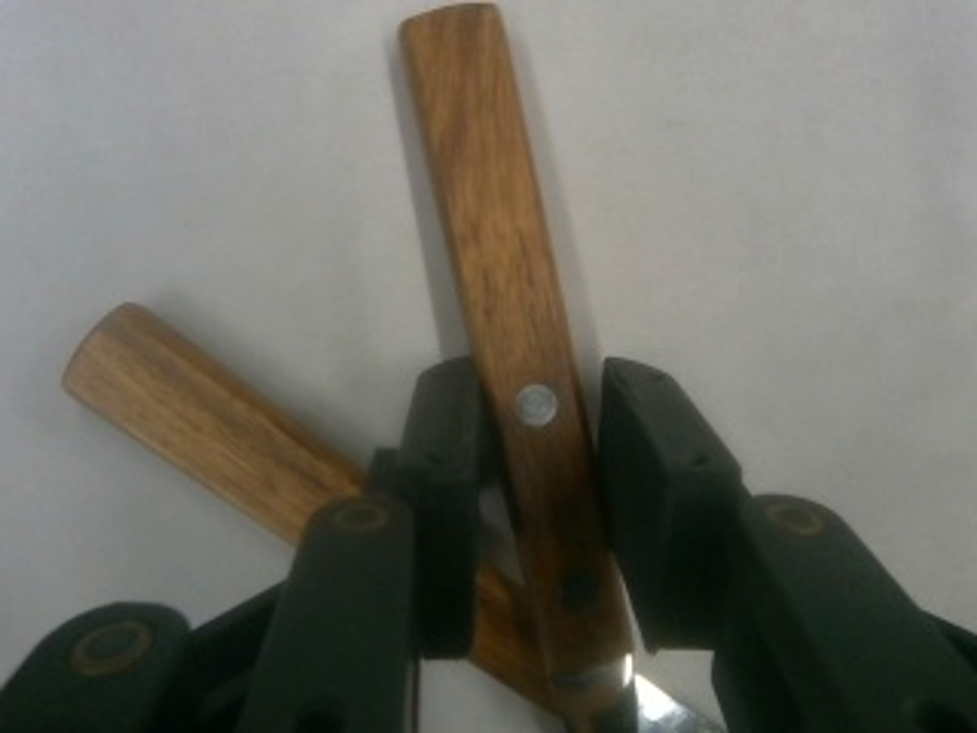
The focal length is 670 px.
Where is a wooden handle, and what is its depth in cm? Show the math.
Pixel: (453, 38)
Edge pixels: (477, 364), (570, 344)
Span in the image = √((570 - 477)² + (364 - 344)²) = 95 px
True span ≈ 1.2 cm
Distance = focal length · true span / span in the image = 670 · 1.2 / 95 = 8.5 cm
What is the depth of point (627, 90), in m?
0.111
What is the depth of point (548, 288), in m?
0.086
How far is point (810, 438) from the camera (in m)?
0.116
